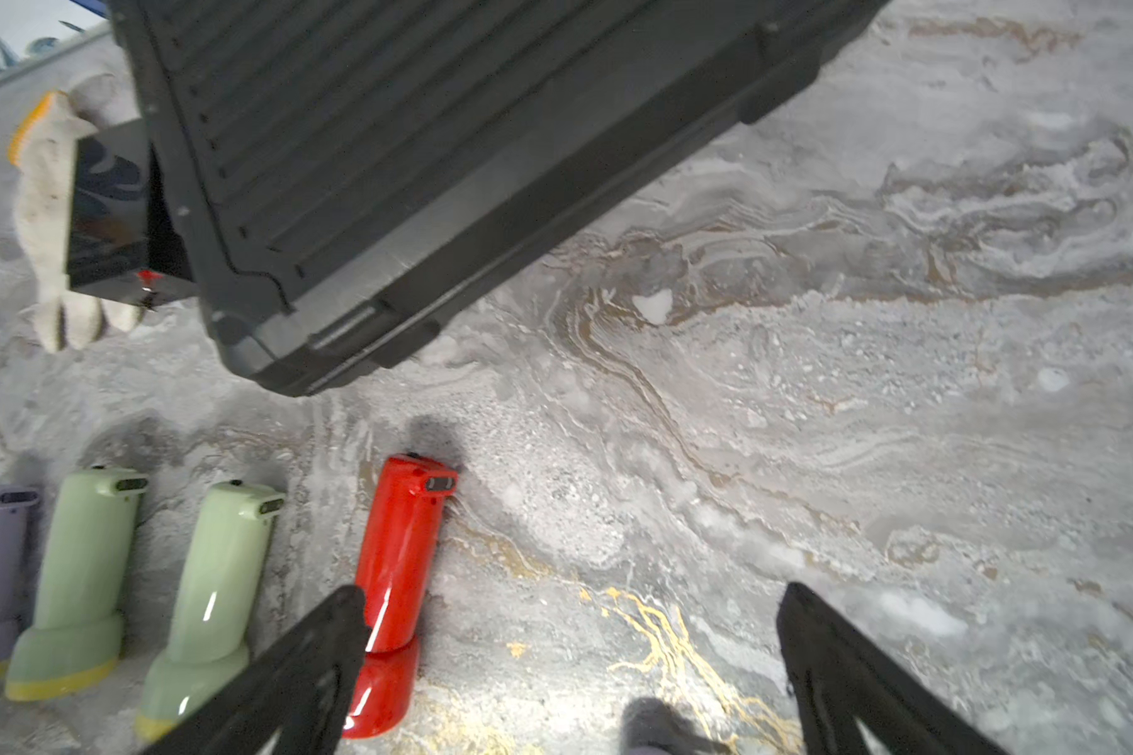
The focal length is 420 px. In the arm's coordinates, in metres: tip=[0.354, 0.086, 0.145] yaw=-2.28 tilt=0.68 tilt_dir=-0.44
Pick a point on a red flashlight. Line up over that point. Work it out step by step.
Red flashlight: pixel (398, 576)
Going straight down, the gripper lands at: (629, 521)
Offset right in the image ≈ -0.114 m
Offset up in the image ≈ -0.025 m
Image right, in the arm's axes = (cos(yaw), sin(yaw)) = (cos(-2.28), sin(-2.28)) = (-0.651, -0.759)
Image up, in the arm's axes = (-sin(yaw), cos(yaw)) = (0.759, -0.651)
Move = offset right × image right + offset up × image up = -0.114 × (-0.651, -0.759) + (-0.025) × (0.759, -0.651) = (0.055, 0.103) m
Goal = tip + move = (0.354, 0.086) + (0.055, 0.103) = (0.409, 0.189) m
Distance to move = √(0.055² + 0.103²) = 0.117 m
Lined up already (within 0.02 m)? 0.117 ≥ 0.02, so no
